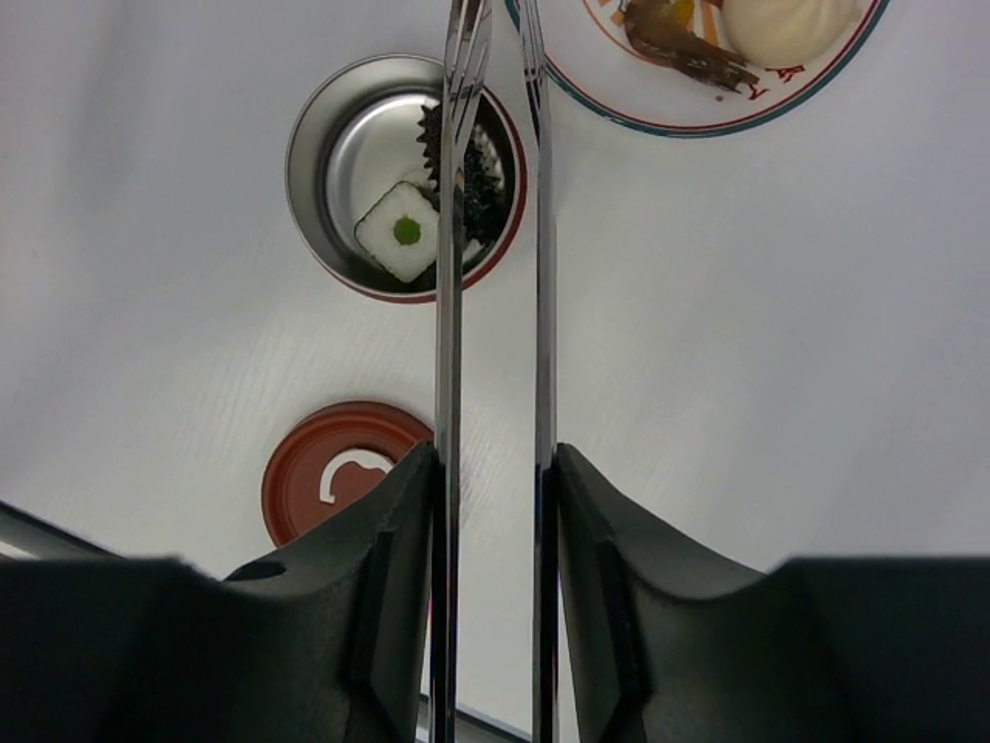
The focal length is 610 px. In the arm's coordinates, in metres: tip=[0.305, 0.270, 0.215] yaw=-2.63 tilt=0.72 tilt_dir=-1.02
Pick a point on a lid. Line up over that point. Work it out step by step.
Lid: pixel (345, 448)
Spot straight below the gripper: (510, 360)
Offset right in the image ≈ -0.094 m
Offset up in the image ≈ -0.048 m
Image right, in the arm's axes = (cos(yaw), sin(yaw)) = (cos(-2.63), sin(-2.63)) = (-0.872, -0.490)
Image up, in the arm's axes = (-sin(yaw), cos(yaw)) = (0.490, -0.872)
Move = offset right × image right + offset up × image up = -0.094 × (-0.872, -0.490) + (-0.048) × (0.490, -0.872) = (0.058, 0.088) m
Target = tip + move = (0.305, 0.270) + (0.058, 0.088) = (0.363, 0.358) m
Distance to move = √(0.058² + 0.088²) = 0.105 m
Lined up before moving (within 0.02 m)? 0.105 ≥ 0.02, so no
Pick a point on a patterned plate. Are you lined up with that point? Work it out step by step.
Patterned plate: pixel (627, 89)
Spot straight below the gripper: (510, 360)
Offset right in the image ≈ 0.062 m
Offset up in the image ≈ 0.143 m
Image right, in the arm's axes = (cos(yaw), sin(yaw)) = (cos(-2.63), sin(-2.63)) = (-0.872, -0.490)
Image up, in the arm's axes = (-sin(yaw), cos(yaw)) = (0.490, -0.872)
Move = offset right × image right + offset up × image up = 0.062 × (-0.872, -0.490) + 0.143 × (0.490, -0.872) = (0.016, -0.155) m
Target = tip + move = (0.305, 0.270) + (0.016, -0.155) = (0.321, 0.115) m
Distance to move = √(0.016² + (-0.155)²) = 0.156 m
Lined up (within 0.02 m)? 0.156 ≥ 0.02, so no
